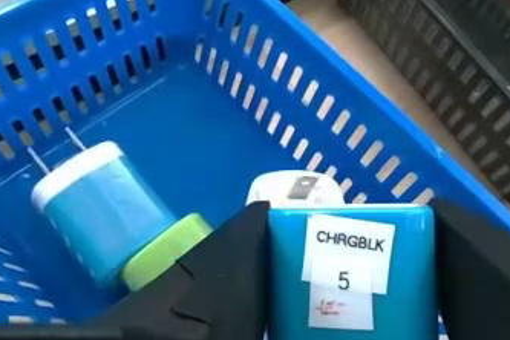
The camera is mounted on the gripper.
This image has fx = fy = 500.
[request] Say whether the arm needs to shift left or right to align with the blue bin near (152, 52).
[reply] The blue bin? left.
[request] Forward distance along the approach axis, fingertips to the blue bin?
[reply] It's 0.082 meters.
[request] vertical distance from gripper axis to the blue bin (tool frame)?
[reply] You need 0.021 meters up.
